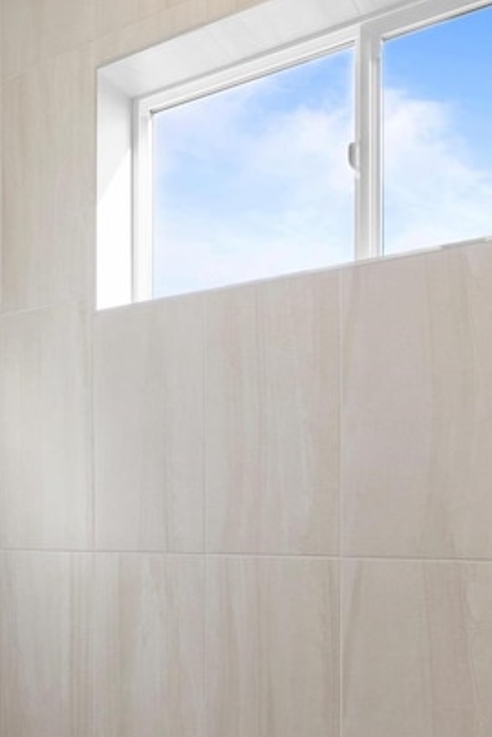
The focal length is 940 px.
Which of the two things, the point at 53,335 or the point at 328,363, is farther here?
the point at 53,335

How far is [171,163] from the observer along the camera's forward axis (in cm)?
203

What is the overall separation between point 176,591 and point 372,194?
2.58ft

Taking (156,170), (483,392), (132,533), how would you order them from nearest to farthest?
(483,392) < (132,533) < (156,170)

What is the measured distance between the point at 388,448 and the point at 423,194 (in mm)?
478

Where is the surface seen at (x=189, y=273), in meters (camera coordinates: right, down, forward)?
(-0.12, -0.18, 1.94)

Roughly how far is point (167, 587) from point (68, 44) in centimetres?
110

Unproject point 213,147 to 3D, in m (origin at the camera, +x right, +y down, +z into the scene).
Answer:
(-0.07, -0.43, 1.99)

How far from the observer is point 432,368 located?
4.82 ft

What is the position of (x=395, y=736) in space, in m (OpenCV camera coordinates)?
(0.24, 0.57, 1.40)

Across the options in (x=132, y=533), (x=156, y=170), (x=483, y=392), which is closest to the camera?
(x=483, y=392)

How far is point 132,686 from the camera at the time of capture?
1677 mm

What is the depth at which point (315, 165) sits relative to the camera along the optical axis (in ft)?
6.03

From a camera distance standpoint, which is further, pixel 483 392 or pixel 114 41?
pixel 114 41

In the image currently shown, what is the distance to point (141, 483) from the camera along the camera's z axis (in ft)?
5.68

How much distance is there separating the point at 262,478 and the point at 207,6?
0.86m

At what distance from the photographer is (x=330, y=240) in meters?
1.79

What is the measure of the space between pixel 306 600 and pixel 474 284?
0.56 metres

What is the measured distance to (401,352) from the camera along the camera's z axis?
1502 millimetres

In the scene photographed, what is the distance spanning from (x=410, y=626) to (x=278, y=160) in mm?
940

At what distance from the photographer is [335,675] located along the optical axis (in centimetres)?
147

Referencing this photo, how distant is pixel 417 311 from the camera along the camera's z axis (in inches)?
59.0

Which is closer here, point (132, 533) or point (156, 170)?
point (132, 533)
